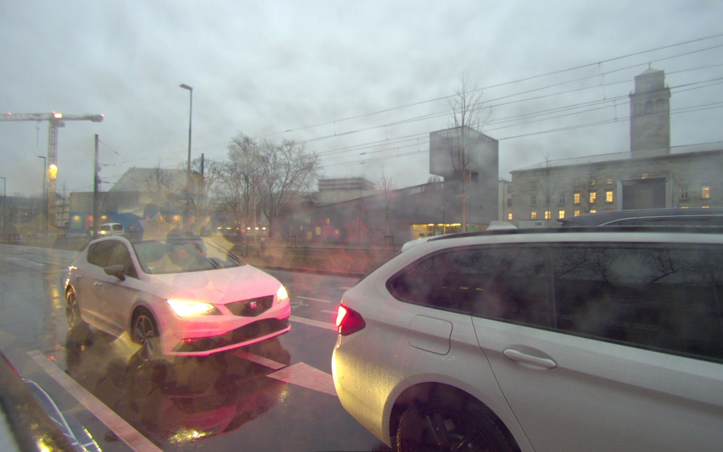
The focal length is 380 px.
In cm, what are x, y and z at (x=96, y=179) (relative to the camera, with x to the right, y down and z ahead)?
(-2317, -391, 3354)

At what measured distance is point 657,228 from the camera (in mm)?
1604

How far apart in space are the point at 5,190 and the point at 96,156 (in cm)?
3038

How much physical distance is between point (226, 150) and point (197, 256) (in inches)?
2988

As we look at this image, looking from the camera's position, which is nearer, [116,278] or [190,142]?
[116,278]

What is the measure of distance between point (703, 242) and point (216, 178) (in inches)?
3148

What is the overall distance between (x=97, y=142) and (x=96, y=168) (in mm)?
2283

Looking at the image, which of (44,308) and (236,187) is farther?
(236,187)

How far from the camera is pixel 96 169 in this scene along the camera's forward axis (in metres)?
33.6

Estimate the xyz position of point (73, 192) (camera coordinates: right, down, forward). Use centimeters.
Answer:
(-2744, -303, 3655)

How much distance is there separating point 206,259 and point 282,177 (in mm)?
68713

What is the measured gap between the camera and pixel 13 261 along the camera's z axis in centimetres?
2019

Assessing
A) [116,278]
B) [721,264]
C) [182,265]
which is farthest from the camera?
[182,265]

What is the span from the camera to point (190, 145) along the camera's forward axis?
19539 millimetres

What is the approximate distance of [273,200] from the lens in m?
74.9

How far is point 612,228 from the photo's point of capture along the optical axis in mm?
1712

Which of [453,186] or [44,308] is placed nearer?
[44,308]

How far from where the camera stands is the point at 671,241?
62.1 inches

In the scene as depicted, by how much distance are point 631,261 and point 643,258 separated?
0.18 feet

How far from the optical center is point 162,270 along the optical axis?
6634mm

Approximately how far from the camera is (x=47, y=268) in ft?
51.0

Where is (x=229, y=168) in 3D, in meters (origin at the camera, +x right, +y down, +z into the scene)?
(-21.47, -9.22, 63.53)

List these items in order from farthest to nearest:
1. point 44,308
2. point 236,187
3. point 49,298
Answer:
point 236,187 > point 49,298 > point 44,308
